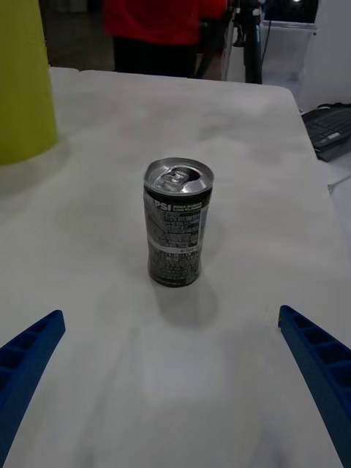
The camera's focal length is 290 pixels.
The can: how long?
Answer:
about 11.2 cm
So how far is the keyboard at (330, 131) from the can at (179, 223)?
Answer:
about 94.4 cm
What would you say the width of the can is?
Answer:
about 4.8 cm
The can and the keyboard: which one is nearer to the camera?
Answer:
the can
